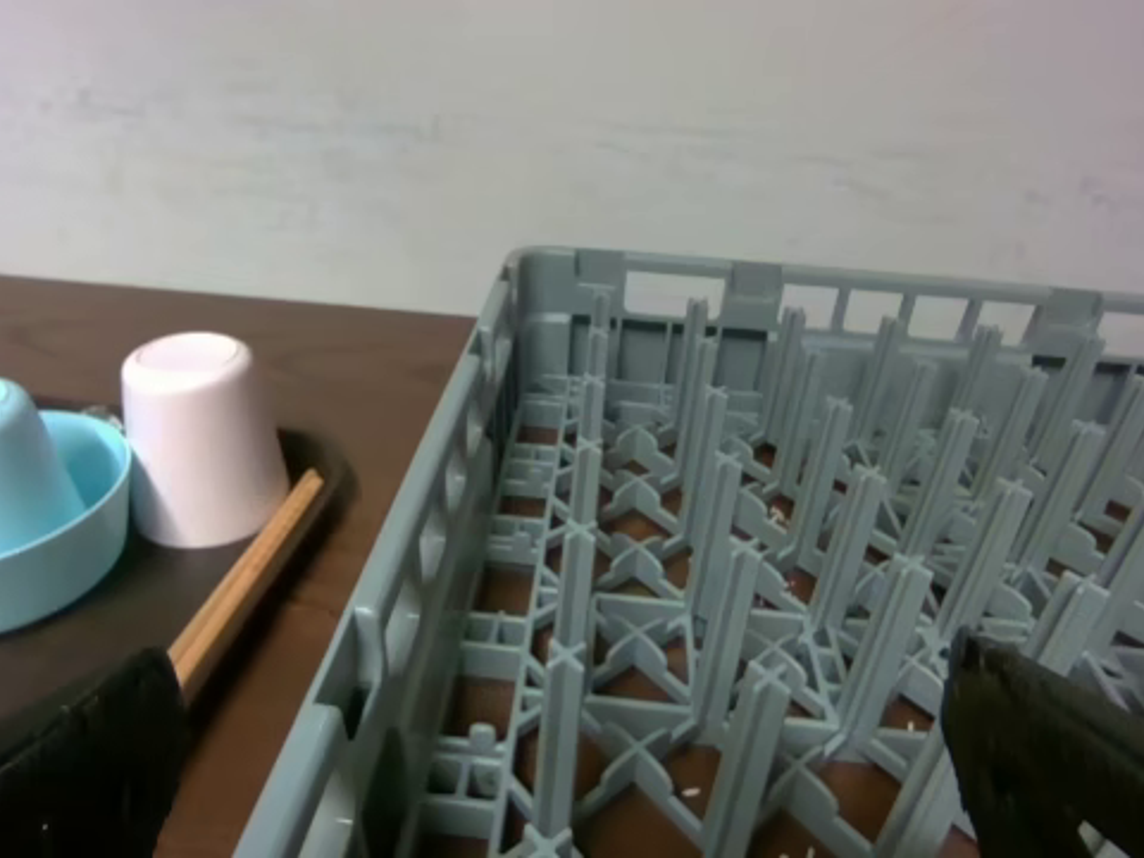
Operator: How long is it, the cup at (210, 475)? (Unit: cm) No need to be exact. Reply in plain English.
Robot: The span of the cup at (210, 475) along its longest direction is 10 cm.
